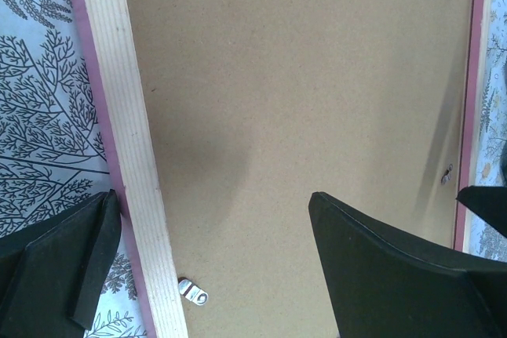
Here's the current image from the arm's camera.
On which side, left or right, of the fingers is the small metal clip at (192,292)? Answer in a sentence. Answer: That's left.
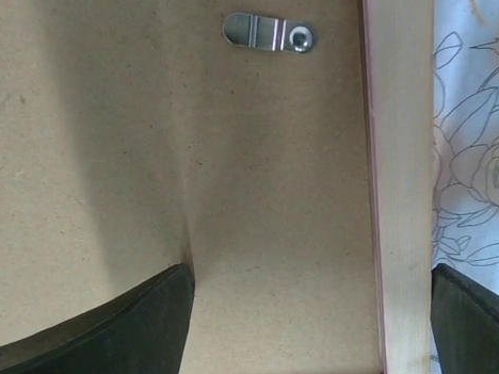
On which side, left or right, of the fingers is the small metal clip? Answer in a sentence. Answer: That's left.
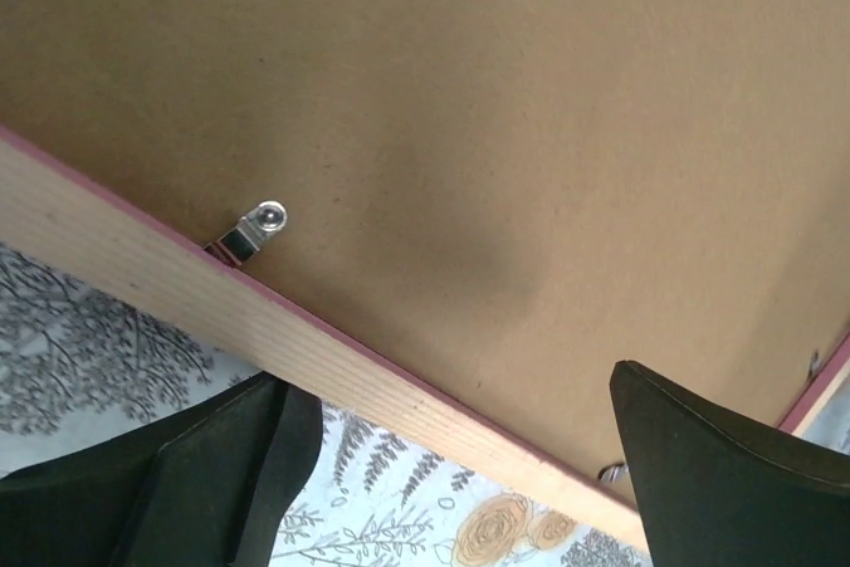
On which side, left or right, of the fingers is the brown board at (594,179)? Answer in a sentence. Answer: That's right.
